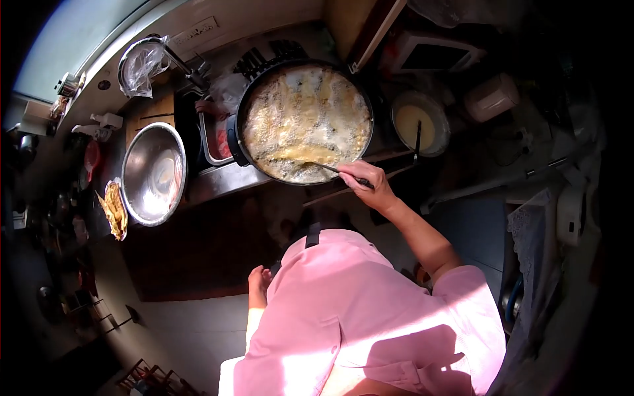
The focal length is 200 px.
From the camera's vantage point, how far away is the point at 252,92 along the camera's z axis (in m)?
0.552

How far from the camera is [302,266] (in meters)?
0.374

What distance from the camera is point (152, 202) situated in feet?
2.080

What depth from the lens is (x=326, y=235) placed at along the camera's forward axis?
484mm

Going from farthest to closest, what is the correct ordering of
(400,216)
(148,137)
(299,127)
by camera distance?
(148,137) > (299,127) > (400,216)

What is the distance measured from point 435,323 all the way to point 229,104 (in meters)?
0.801

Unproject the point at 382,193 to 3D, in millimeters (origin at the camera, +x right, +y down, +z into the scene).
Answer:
(152, -7, 374)

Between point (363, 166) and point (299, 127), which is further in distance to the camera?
point (299, 127)

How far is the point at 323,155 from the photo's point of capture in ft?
1.788

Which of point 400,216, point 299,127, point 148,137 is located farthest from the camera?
point 148,137

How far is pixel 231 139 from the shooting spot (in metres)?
0.540

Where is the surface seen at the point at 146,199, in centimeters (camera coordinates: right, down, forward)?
(-62.1, 1.1, 62.2)

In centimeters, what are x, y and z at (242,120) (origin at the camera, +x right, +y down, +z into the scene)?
(-18.3, -22.6, 55.2)

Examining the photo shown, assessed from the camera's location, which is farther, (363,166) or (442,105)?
(442,105)

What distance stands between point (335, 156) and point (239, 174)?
31.9 centimetres

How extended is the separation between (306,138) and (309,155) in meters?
0.050

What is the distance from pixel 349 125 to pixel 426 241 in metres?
0.369

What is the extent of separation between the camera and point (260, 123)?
0.551 metres

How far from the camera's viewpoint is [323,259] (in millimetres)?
363

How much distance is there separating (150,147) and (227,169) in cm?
39.3

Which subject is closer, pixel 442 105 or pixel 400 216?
pixel 400 216

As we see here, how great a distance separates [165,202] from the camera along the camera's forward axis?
25.39 inches

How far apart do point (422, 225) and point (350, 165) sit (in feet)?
0.636
